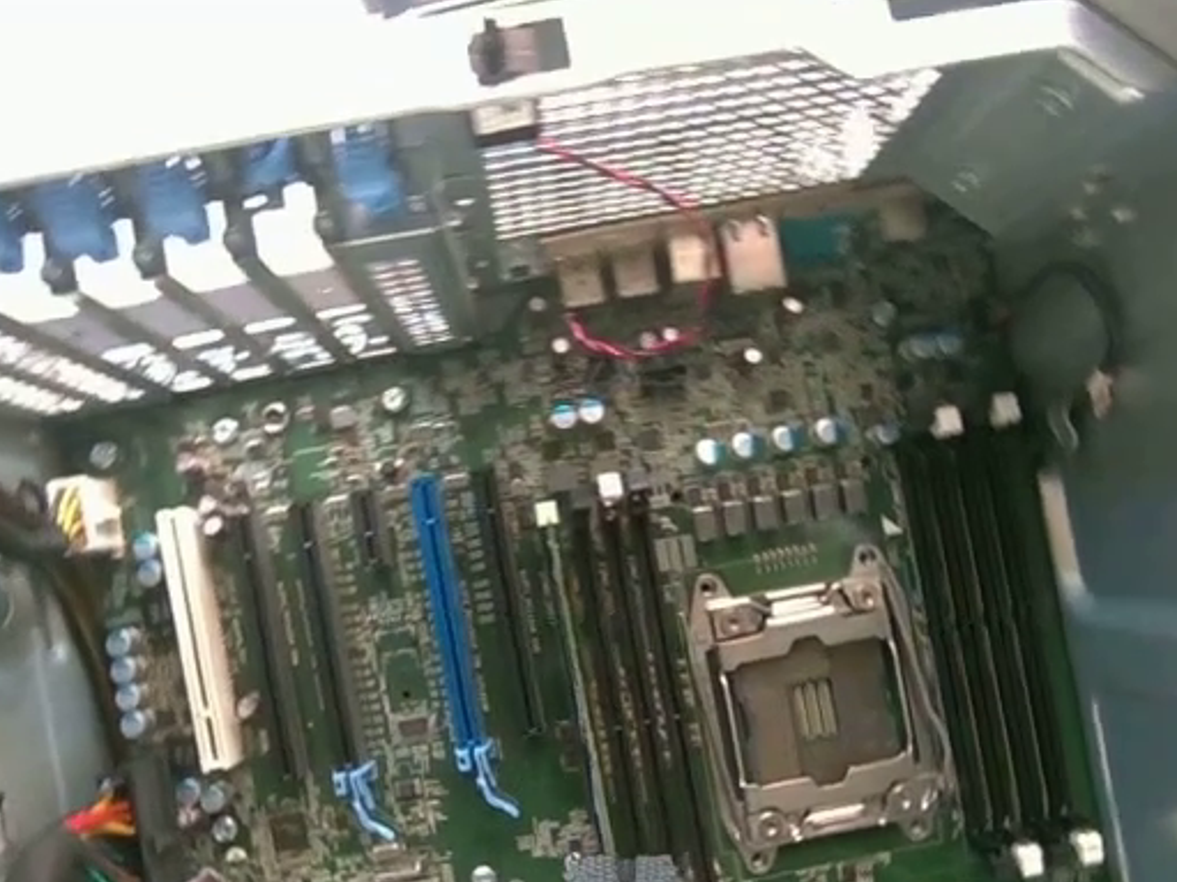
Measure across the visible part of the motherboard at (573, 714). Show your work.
Actual size ≈ 30.6 cm
Edges: (179, 803), (1053, 607)
Size in pixels = √((1053 - 179)² + (803 - 607)²) = 896 px
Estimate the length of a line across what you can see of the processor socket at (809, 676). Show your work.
Actual size ≈ 8.4 cm
Edges: (791, 591), (842, 832)
Size in pixels = √((842 - 791)² + (832 - 591)²) = 246 px
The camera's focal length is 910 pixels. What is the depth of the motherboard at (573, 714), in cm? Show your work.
Distance = focal length × actual size / size in pixels = 910 × 30.6 / 896 = 31.1 cm
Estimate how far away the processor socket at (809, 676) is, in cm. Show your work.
Distance = focal length × actual size / size in pixels = 910 × 8.4 / 246 = 31.1 cm
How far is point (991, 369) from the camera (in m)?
0.32
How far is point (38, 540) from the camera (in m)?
0.26
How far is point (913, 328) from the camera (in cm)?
31.6
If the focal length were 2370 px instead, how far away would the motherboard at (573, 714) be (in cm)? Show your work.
Distance = focal length × actual size / size in pixels = 2370 × 30.6 / 896 = 80.9 cm
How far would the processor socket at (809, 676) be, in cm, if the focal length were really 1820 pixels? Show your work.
Distance = focal length × actual size / size in pixels = 1820 × 8.4 / 246 = 62.1 cm
